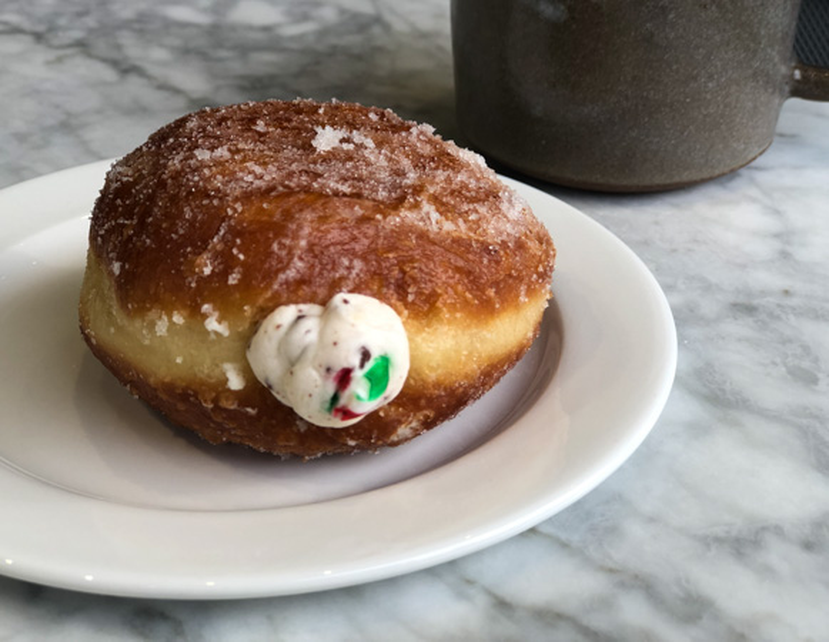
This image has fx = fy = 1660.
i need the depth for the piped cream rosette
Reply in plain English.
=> It's roughly 12.1 inches from the lens.
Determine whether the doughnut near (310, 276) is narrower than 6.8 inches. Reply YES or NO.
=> YES.
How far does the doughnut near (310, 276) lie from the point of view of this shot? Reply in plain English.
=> 12.6 inches or so.
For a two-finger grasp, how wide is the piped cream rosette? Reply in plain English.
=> Maybe 1.2 inches.
